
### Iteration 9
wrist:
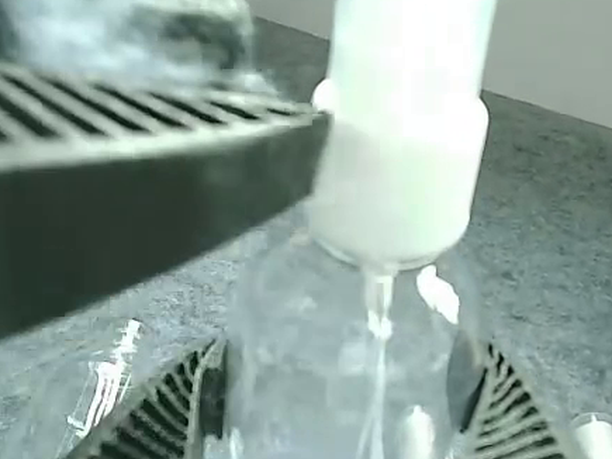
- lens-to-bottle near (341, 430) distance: 11 centimeters
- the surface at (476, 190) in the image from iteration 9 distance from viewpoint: 37 centimeters
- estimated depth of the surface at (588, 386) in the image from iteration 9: 26 centimeters

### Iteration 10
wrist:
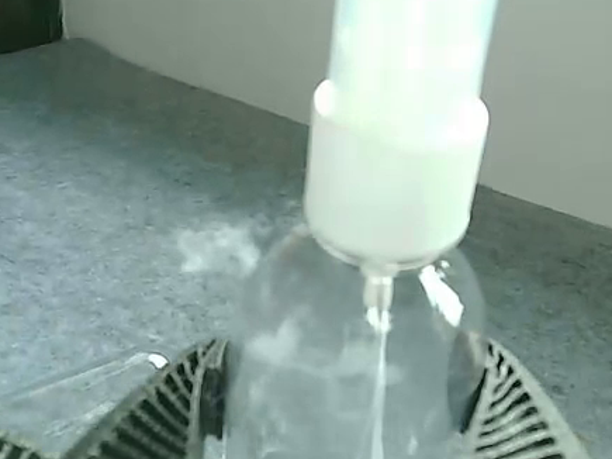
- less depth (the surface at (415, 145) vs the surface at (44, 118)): The surface at (415, 145)
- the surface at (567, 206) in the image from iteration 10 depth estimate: 48 centimeters

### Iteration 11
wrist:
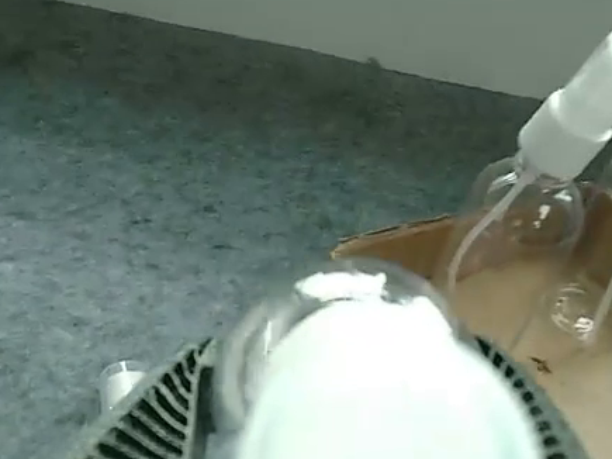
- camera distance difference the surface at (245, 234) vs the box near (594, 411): 5 centimeters
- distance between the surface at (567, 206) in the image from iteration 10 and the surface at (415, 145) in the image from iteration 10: 45 centimeters
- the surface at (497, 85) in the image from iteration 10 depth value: 48 centimeters
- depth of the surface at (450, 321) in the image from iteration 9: 11 centimeters
